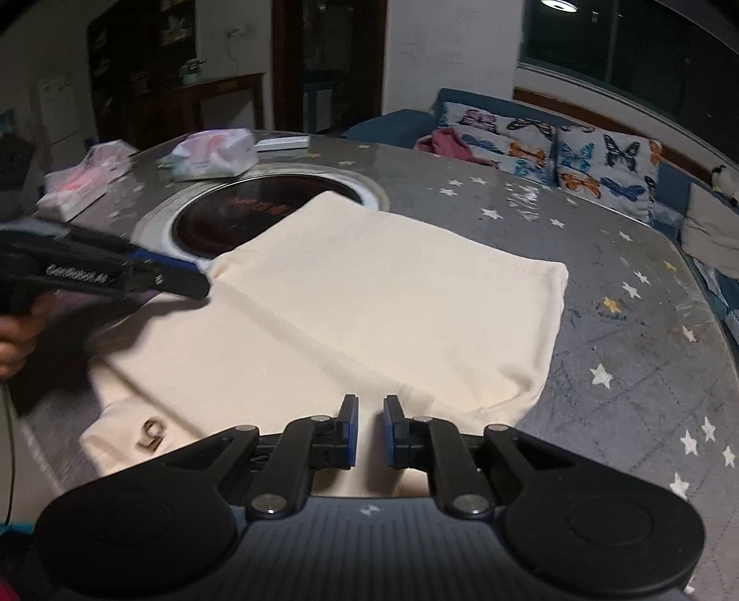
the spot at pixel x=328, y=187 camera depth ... 0.433 metres
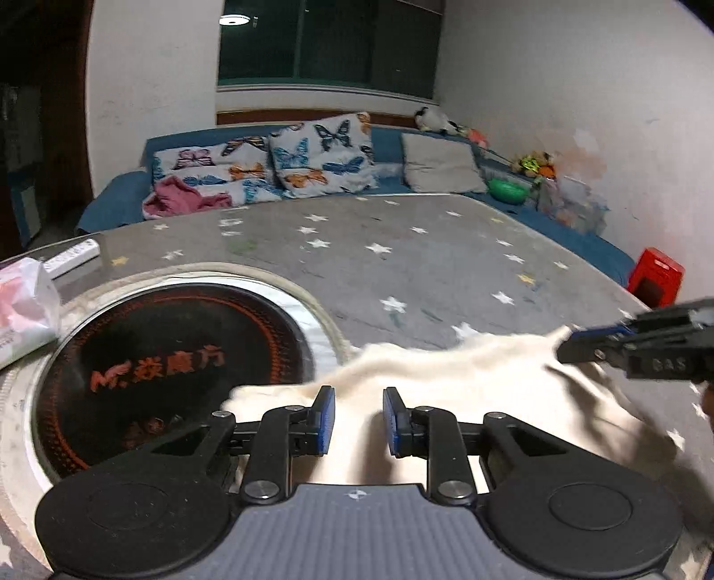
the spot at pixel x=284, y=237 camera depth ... 0.399 metres
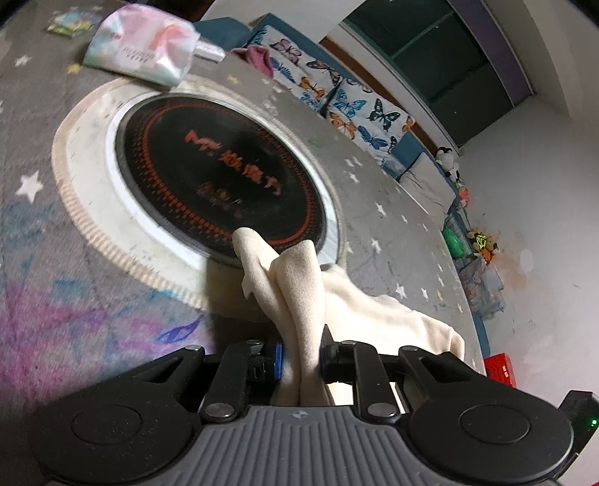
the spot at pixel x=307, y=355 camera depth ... 0.129 metres
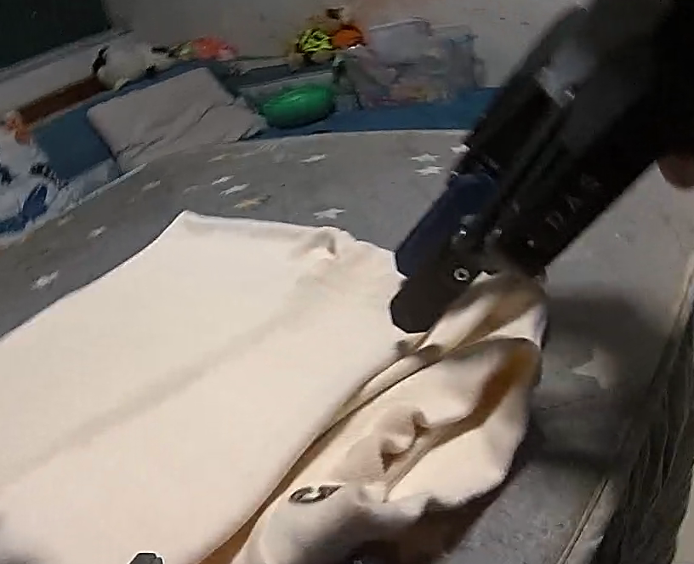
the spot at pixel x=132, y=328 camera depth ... 0.355 metres
